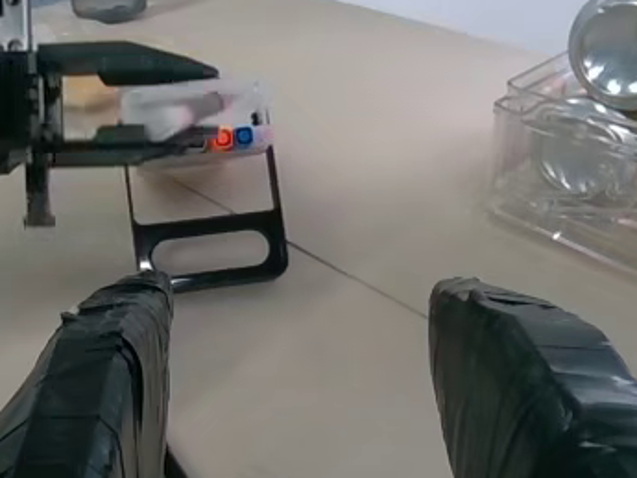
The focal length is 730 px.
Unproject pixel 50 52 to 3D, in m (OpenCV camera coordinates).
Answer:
(-0.115, -0.080, 0.301)

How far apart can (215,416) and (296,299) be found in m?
0.089

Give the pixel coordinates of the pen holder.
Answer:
(205, 196)

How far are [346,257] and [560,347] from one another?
32.9cm

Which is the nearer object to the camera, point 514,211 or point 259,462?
point 259,462

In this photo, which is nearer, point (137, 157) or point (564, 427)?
point (564, 427)

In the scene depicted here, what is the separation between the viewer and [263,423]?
0.988ft

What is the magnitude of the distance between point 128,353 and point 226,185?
39.8 cm

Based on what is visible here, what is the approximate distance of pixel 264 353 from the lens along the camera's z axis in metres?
0.338

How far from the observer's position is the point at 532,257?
410mm

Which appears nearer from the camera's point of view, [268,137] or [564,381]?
[564,381]

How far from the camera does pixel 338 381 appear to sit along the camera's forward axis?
0.325 metres

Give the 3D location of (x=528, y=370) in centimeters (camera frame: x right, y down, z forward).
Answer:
(2.0, 1.3, 7.3)

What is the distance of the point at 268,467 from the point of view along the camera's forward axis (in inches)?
11.10

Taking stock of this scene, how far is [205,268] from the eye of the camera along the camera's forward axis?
38.8 cm

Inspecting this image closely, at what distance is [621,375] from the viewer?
72 millimetres

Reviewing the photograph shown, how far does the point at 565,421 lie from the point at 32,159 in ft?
0.930

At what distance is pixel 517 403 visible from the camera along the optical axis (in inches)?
2.87
